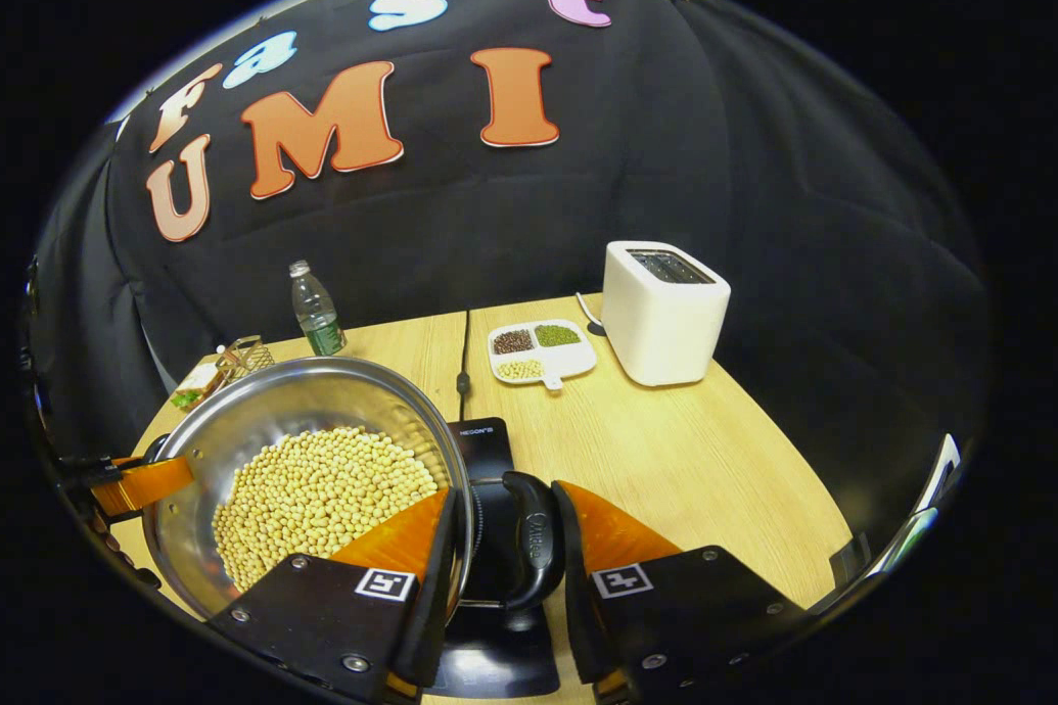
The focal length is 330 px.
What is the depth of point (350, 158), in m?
0.52
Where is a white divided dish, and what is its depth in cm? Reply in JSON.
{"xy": [566, 360], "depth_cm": 48.0}
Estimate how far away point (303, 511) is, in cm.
18.7
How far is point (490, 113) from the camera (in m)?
0.51
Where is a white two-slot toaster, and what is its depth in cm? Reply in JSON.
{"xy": [662, 290], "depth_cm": 33.6}
